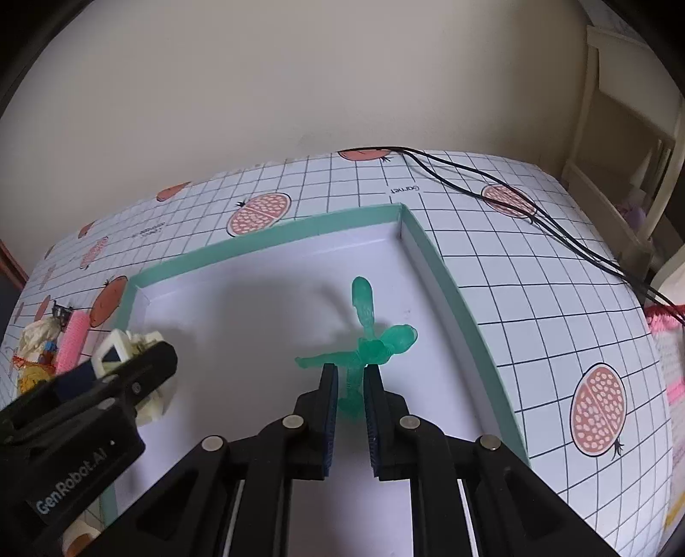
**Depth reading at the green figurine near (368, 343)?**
12.3 cm

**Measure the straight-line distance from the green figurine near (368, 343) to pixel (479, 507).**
8.7 cm

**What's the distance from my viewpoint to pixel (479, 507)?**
4.7 cm

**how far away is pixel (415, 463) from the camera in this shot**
6.1 cm

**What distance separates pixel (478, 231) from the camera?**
20.0 cm

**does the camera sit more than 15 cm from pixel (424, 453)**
nope

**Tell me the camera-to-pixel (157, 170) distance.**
31.9 cm

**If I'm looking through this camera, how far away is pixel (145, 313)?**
17.7 cm

